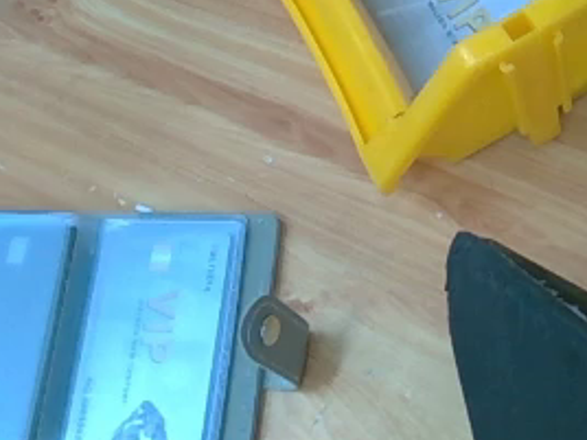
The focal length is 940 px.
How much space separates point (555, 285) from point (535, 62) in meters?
0.162

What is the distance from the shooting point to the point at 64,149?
394 mm

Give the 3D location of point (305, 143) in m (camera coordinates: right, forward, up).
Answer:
(0.003, 0.359, 0.029)

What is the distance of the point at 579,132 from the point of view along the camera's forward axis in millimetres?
329

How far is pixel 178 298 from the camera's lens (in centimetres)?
34.4

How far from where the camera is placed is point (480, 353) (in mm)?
139

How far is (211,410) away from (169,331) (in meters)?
0.033

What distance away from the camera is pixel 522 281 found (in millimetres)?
125

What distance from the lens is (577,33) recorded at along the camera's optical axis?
27.9 centimetres

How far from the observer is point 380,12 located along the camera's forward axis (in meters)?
0.361

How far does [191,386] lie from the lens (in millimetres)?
330

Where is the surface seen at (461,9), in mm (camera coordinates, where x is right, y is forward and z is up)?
(60, 348, 77)

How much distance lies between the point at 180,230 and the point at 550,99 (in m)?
0.139

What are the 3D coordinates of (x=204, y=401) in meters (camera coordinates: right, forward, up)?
(-0.032, 0.327, -0.062)

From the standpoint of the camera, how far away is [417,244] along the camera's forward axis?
33.2cm

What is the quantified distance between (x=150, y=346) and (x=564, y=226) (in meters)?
0.147
